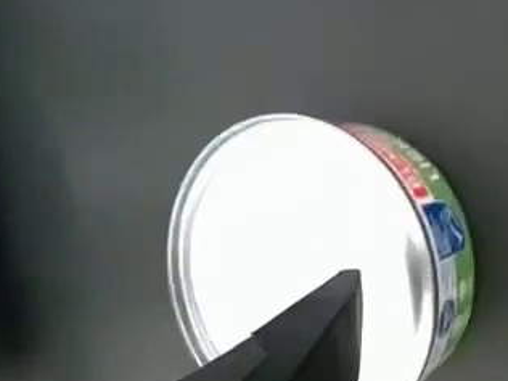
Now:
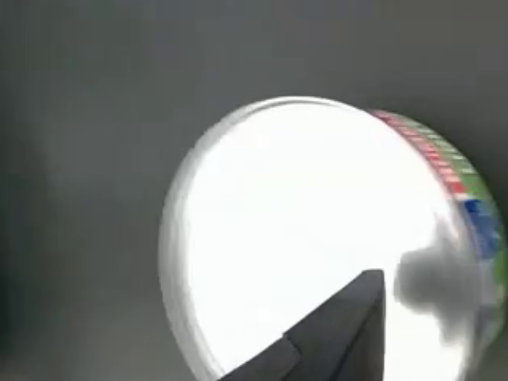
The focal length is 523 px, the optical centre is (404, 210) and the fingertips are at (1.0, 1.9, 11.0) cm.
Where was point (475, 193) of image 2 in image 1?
[437, 197]
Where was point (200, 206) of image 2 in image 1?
[205, 216]
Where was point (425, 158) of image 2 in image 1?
[391, 168]
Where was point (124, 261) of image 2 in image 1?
[136, 267]
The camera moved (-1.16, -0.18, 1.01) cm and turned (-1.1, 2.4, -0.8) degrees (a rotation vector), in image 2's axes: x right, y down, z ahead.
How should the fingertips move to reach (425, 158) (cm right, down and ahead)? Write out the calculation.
Same point in image 1: (391, 168)
Lens distortion: small
Without the rotation = (391, 168) rotated by (1.1, -2.4, 0.8) degrees = (370, 157)
Parallax in x = 370 - 425 = -55 px
Pixels from centre = 370 - 404 = -34 px
Depth = (focal length · move right - pixels from centre · move ahead) / parallax = (523 · (-1.16) - (-34) · 1.01) / (-55) = (-606.68 - (-34.34)) / (-55) = -572.34 / (-55) = 10.4 cm
Right of the camera = (x - centre x) · depth / focal length = (425 - 404) · 10.4 / 523 = 0.4 cm
Down from the camera = (y - centre y) · depth / focal length = (158 - 210) · 10.4 / 523 = -1.0 cm
From the fingertips = (right, down, depth) - fingertips = (0.4, -1.0, 10.4) - (1.0, 1.9, 11.0) = (-0.6, -2.9, -0.6) cm
Is that point where the fingertips would close? no
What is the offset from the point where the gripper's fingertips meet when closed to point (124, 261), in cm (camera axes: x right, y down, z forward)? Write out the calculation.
Same point in image 1: (136, 267)
Lens distortion: small
Without the rotation = (136, 267) rotated by (1.1, -2.4, 0.8) degrees = (108, 254)
Parallax in x = 108 - 124 = -16 px
Pixels from centre = 108 - 404 = -296 px
Depth = (focal length · move right - pixels from centre · move ahead) / parallax = (523 · (-1.16) - (-296) · 1.01) / (-16) = (-606.68 - (-298.96)) / (-16) = -307.72 / (-16) = 19.2 cm
Right of the camera = (x - centre x) · depth / focal length = (124 - 404) · 19.2 / 523 = -10.3 cm
Down from the camera = (y - centre y) · depth / focal length = (261 - 210) · 19.2 / 523 = 1.9 cm
From the fingertips = (right, down, depth) - fingertips = (-10.3, 1.9, 19.2) - (1.0, 1.9, 11.0) = (-11.3, 0.0, 8.2) cm
Is that point where the fingertips would close? no
